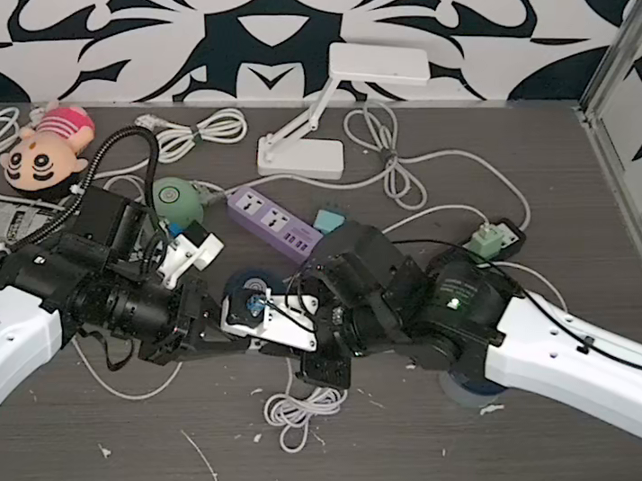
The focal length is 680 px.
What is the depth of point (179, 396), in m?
0.896
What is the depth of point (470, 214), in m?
0.917
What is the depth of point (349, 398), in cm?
87.2
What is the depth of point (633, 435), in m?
0.484
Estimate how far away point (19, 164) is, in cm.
103.5
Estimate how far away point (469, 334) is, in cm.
51.1
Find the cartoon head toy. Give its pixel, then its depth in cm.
(54, 140), 106.8 cm
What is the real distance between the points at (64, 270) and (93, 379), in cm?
38.5
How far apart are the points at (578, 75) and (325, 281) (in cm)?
86.0
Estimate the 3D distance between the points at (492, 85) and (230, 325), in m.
0.825
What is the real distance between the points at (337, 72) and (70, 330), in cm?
55.0
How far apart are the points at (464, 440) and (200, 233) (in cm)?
44.4
